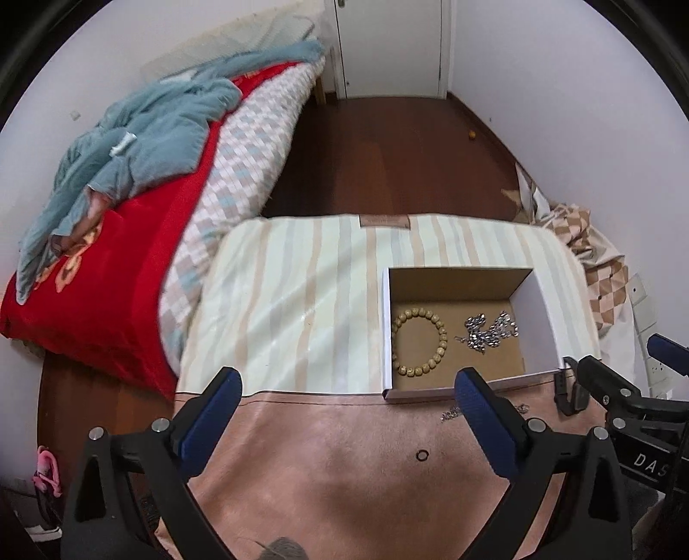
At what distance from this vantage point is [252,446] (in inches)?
9.37

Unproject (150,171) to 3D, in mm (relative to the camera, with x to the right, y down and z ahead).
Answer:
(-446, -275, 433)

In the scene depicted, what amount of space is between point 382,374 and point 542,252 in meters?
0.318

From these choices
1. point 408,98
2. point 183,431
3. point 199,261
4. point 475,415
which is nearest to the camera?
point 183,431

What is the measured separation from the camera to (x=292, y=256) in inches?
14.54

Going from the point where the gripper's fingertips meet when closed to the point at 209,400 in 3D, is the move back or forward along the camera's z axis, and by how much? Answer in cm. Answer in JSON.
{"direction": "back", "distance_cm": 5.1}

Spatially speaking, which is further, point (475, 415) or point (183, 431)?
point (475, 415)

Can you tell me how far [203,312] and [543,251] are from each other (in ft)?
1.725

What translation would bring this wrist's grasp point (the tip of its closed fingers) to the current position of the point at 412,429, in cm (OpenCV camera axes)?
(7.0, 11.0, 11.7)

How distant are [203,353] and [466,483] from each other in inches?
13.84

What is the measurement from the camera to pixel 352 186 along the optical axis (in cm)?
114.8

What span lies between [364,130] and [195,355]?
63.16 inches

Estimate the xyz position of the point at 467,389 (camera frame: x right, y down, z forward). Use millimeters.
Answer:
(49, 39, 95)

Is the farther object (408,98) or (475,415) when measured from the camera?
(408,98)

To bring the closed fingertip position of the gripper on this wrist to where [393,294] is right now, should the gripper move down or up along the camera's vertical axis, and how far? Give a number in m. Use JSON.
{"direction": "up", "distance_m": 0.033}

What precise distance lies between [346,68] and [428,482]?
238.9cm

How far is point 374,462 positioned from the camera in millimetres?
233

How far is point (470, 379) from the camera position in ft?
0.307

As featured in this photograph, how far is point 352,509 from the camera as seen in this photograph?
207 millimetres

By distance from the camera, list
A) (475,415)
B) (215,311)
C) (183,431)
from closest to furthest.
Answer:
(183,431) < (475,415) < (215,311)

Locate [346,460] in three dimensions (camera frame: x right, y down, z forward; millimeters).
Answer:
(0, 175, 236)

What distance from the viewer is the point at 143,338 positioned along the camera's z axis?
0.300m

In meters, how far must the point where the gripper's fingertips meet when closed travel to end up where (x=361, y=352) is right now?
0.168

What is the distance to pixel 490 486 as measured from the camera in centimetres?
20.0

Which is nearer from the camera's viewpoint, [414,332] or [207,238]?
[414,332]

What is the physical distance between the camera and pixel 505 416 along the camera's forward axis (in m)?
0.069

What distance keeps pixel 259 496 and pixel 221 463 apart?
56 mm
